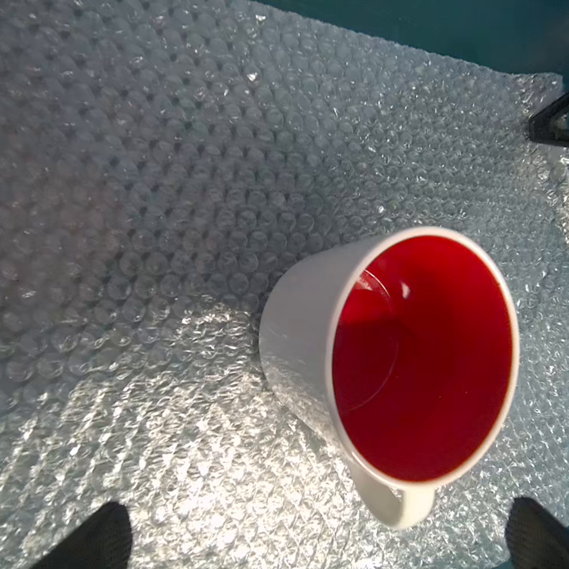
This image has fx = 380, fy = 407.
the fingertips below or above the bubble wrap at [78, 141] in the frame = below
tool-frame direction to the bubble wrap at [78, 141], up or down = up
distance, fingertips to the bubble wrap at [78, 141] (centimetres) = 15.2
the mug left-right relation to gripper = right
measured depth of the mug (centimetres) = 21.3
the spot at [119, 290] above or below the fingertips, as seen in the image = above
